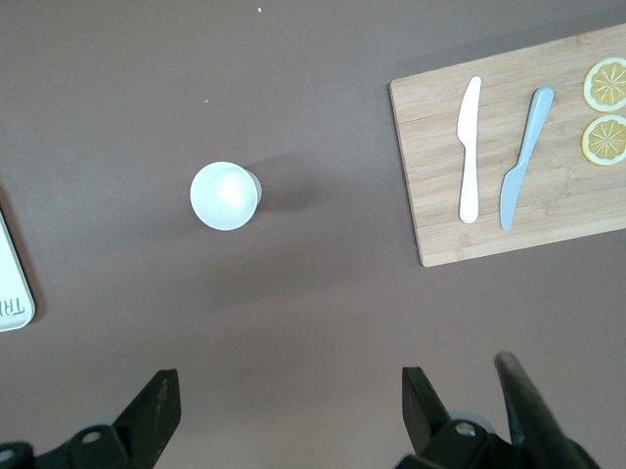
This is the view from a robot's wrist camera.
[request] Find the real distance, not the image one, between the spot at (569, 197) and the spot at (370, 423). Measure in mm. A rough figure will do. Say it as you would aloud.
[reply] Four hundred ten millimetres
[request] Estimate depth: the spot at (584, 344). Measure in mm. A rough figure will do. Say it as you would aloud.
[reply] Five hundred thirteen millimetres
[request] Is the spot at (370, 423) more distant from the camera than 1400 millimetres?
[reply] No
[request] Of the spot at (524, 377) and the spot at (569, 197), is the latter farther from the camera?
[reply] Yes
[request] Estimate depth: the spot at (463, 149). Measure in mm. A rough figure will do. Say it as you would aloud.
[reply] Four hundred fifty-seven millimetres
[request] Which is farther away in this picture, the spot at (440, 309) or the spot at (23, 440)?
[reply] The spot at (23, 440)
